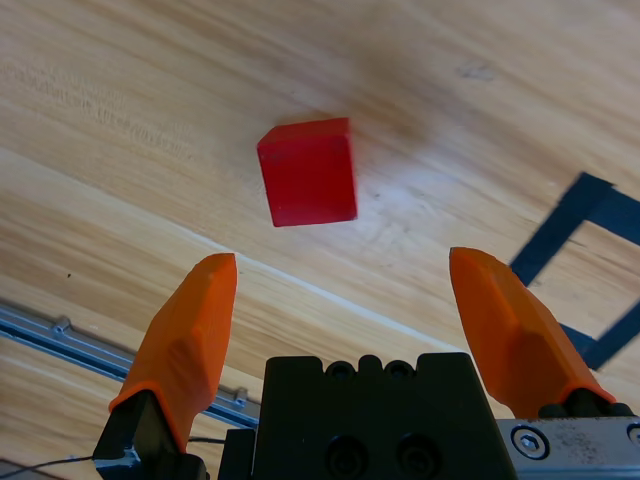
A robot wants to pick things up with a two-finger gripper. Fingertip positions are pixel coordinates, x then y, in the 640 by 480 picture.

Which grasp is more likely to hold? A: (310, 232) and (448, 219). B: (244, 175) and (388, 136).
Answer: B

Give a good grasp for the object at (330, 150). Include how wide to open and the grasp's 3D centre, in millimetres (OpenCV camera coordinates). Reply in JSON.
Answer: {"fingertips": [[254, 172], [378, 158]], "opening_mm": 62, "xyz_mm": [-2, -38, 195]}

